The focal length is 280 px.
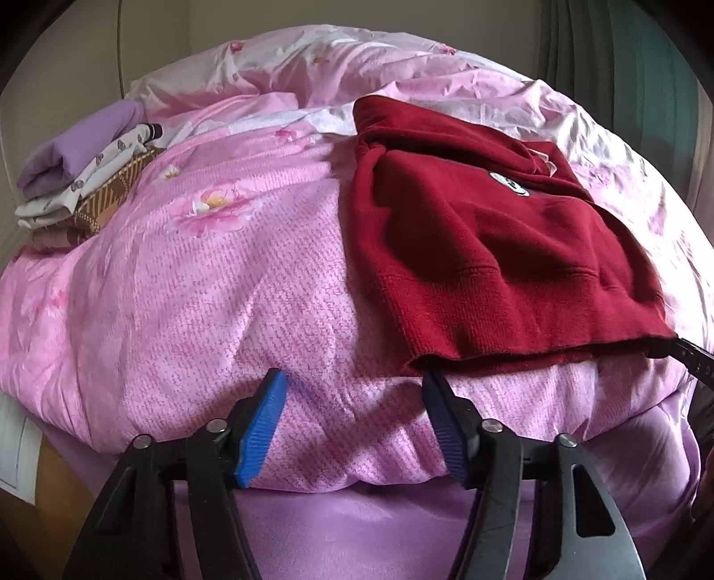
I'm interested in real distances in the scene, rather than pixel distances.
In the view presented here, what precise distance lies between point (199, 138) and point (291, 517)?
47.5 cm

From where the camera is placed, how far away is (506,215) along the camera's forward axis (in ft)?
0.542

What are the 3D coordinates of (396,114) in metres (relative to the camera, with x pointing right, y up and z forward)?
(0.051, 0.221, 0.267)

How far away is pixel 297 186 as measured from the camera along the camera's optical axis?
200 millimetres

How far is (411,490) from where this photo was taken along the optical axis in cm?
13.4

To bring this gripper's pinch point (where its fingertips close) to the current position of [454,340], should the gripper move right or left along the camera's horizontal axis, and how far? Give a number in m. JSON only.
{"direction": "right", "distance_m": 0.046}

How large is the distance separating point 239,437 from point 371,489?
0.105m

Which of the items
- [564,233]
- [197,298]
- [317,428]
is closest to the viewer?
[317,428]

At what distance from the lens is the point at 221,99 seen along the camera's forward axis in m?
0.475

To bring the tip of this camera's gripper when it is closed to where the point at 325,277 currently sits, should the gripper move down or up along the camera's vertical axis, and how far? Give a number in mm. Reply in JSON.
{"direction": "up", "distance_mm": 48}

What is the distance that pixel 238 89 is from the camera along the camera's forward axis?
0.472m

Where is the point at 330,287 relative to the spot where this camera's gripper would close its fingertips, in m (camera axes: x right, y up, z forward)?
(-0.011, 0.042, 0.008)

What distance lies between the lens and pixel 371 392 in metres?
0.119

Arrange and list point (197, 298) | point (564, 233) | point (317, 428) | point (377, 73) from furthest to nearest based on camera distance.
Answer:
1. point (377, 73)
2. point (564, 233)
3. point (197, 298)
4. point (317, 428)

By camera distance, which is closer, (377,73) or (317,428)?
(317,428)

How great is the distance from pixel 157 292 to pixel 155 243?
0.045 metres

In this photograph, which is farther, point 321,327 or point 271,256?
point 271,256

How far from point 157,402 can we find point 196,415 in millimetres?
26

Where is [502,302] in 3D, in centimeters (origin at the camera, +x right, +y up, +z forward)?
(7.6, 0.0, 12.5)

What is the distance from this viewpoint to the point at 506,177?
262 mm

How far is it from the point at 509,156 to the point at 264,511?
1.310 ft

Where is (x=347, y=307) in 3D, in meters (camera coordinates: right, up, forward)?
(-0.003, -0.002, 0.133)

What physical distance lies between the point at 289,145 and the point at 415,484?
35.6 centimetres

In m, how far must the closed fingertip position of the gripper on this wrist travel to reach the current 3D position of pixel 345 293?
0.040

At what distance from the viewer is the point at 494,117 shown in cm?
39.4

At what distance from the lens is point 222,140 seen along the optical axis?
30.2 centimetres
